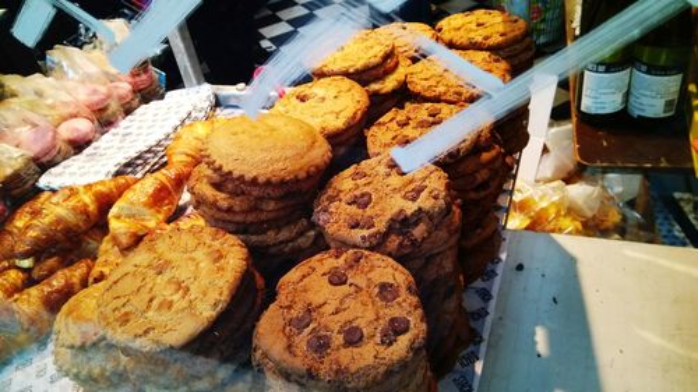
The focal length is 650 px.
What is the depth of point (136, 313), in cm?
35.4
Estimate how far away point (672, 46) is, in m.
0.441
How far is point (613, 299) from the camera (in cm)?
55.5
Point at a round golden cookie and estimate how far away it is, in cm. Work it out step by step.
Position in the image: (172, 288)
Edges: (105, 332), (240, 242)
Span in the image = √((240 - 105)² + (332 - 242)²) = 162 px
True span ≈ 9.2 cm
Depth = focal length · true span / span in the image = 650 · 9.2 / 162 = 36.9 cm
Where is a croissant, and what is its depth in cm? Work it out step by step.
Position in the image: (69, 215)
Edges: (11, 254), (133, 177)
Span in the image = √((133 - 11)² + (254 - 177)²) = 144 px
True span ≈ 11.4 cm
Depth = focal length · true span / span in the image = 650 · 11.4 / 144 = 51.5 cm
